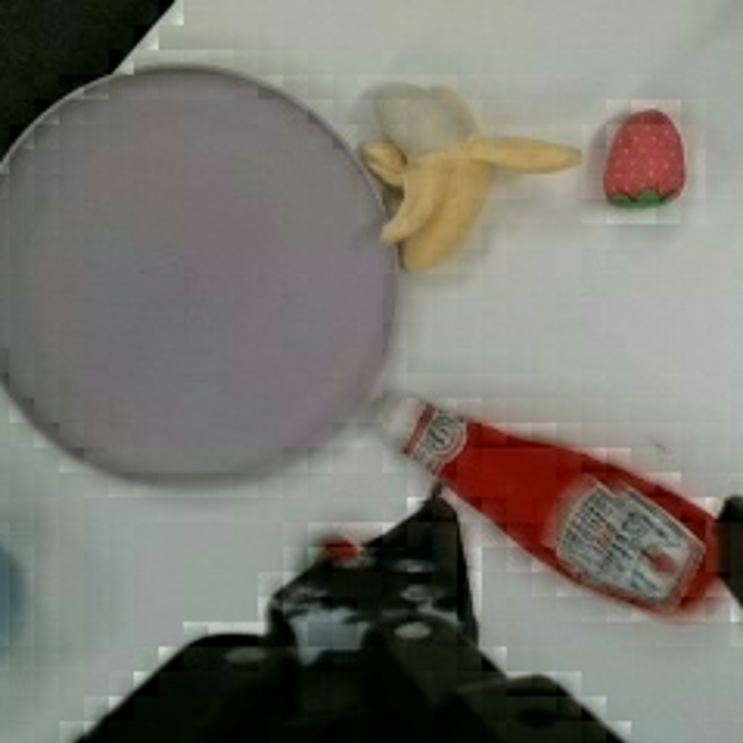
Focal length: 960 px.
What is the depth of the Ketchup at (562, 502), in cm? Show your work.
True span ≈ 6.9 cm
Opposite edges: (538, 561), (584, 452)
Apparent span = sqrt((584 - 538)^2 + (561 - 452)^2) = 118 px
Distance from the camera = focal length * true span / apparent span = 960 * 6.9 / 118 = 56.1 cm
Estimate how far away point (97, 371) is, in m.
0.565
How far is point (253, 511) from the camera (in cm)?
57.9
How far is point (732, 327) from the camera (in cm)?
59.7
